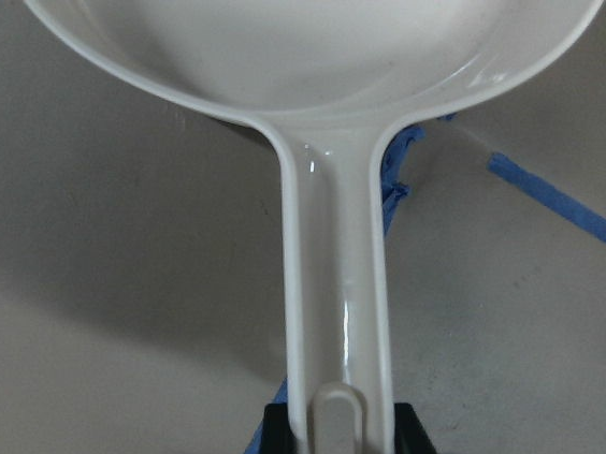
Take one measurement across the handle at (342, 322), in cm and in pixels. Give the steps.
True size ≈ 2.9 cm
Opposite edges: (287, 325), (387, 320)
Size in the image = √((387 - 287)² + (325 - 320)²) = 100 px
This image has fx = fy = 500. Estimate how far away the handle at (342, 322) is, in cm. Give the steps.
Depth = focal length × true size / size in the image = 500 × 2.9 / 100 = 14.5 cm
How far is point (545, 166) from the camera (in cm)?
23.5
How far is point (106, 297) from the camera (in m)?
0.217
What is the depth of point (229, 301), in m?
0.224
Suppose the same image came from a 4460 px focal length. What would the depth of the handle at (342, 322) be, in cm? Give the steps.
Depth = focal length × true size / size in the image = 4460 × 2.9 / 100 = 129.3 cm
